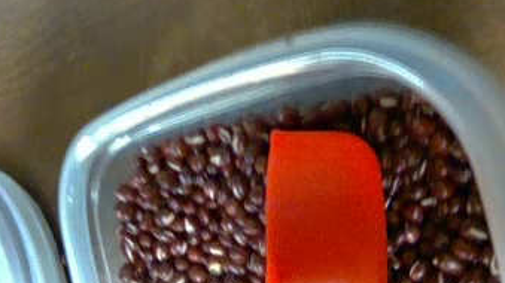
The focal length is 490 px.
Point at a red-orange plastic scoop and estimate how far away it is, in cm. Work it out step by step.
Location: (325, 175)
Edges: (267, 234), (384, 236)
Size in the image = √((384 - 267)² + (236 - 234)²) = 117 px
True size ≈ 3.0 cm
Distance = focal length × true size / size in the image = 490 × 3.0 / 117 = 12.6 cm
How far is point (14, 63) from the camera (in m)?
0.34
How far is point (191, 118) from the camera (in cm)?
15.0
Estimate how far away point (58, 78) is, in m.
0.30
